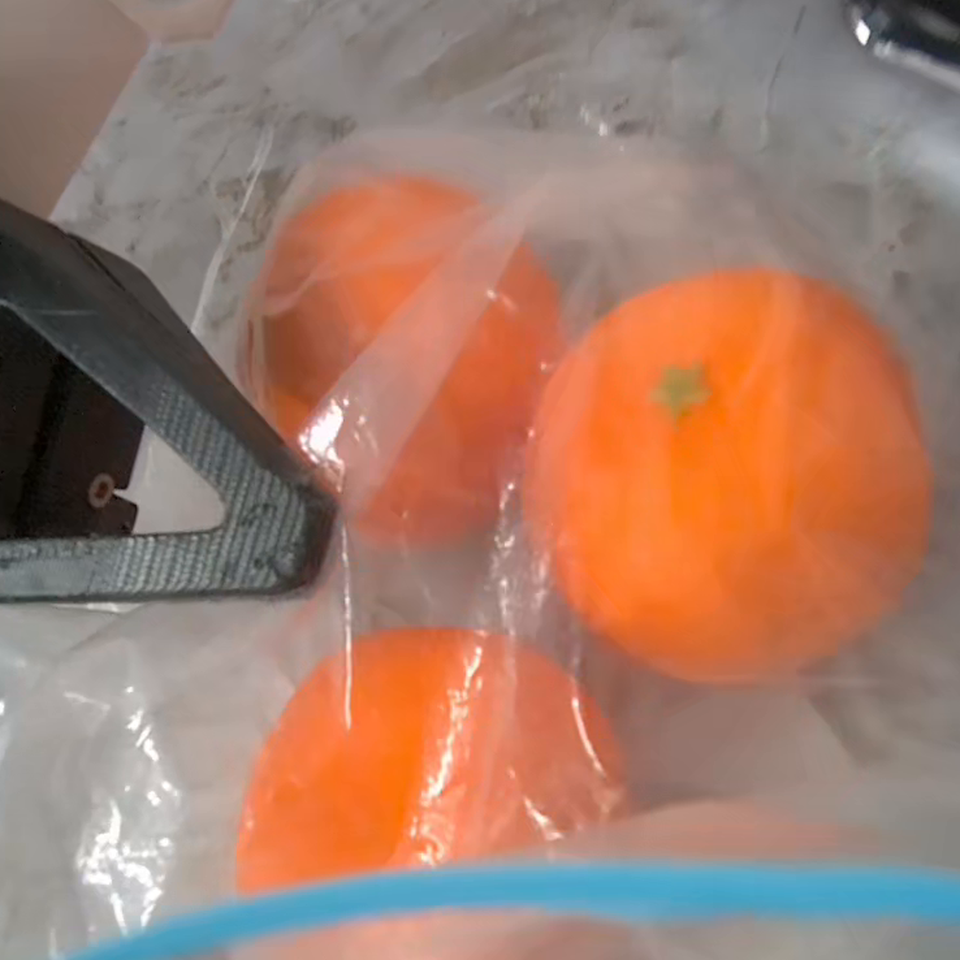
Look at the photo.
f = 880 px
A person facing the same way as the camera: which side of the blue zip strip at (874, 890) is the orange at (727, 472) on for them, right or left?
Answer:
left
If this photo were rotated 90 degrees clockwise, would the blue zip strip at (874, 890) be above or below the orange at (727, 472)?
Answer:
below
